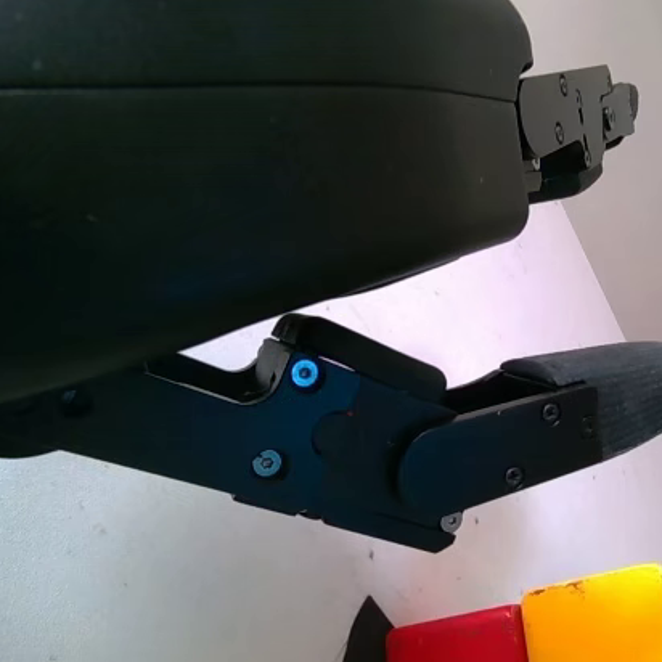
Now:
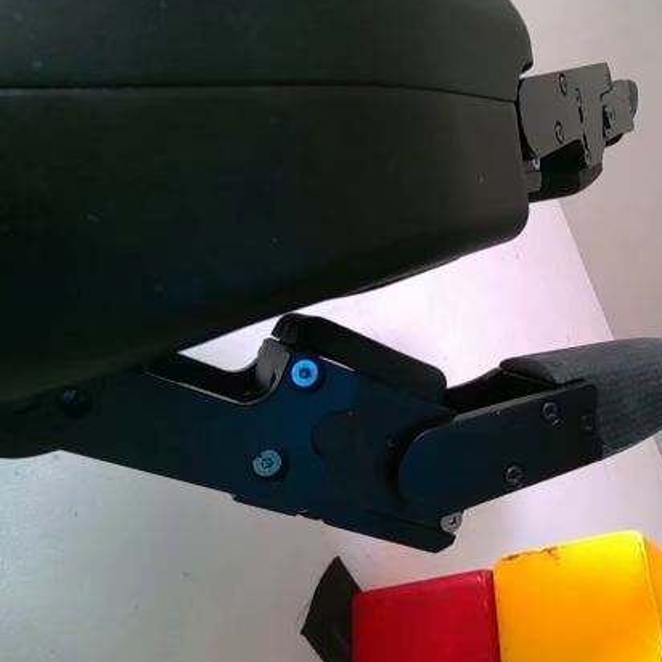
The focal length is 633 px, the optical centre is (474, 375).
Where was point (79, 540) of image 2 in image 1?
[128, 605]
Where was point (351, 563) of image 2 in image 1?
[382, 600]
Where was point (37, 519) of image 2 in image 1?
[89, 589]
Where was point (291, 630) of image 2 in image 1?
out of view
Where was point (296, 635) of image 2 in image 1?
out of view
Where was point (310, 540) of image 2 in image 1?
[342, 579]
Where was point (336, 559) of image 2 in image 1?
[369, 598]
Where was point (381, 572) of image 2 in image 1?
[412, 609]
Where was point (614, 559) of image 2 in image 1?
[638, 592]
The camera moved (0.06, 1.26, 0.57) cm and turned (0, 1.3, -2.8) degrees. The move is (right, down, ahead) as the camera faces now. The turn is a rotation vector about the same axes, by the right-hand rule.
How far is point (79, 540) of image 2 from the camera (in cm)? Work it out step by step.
Match in image 1: (128, 605)
Lens distortion: small
Without the rotation = (128, 605) rotated by (0, -1.3, 2.8) degrees = (98, 590)
Parallax in y = 590 - 540 = 50 px
Pixels from centre = 590 - 375 = 215 px
Depth = (focal length * move down - pixels from centre * move ahead) / parallax = (633 * 1.26 - 215 * 0.57) / 50 = (797.58 - 122.55) / 50 = 675.03 / 50 = 13.5 cm
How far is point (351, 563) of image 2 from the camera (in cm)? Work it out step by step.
Match in image 1: (382, 600)
Lens distortion: small
Without the rotation = (382, 600) rotated by (0, -1.3, 2.8) degrees = (356, 596)
Parallax in y = 596 - 563 = 33 px
Pixels from centre = 596 - 375 = 221 px
Depth = (focal length * move down - pixels from centre * move ahead) / parallax = (633 * 1.26 - 221 * 0.57) / 33 = (797.58 - 125.97) / 33 = 671.61 / 33 = 20.4 cm
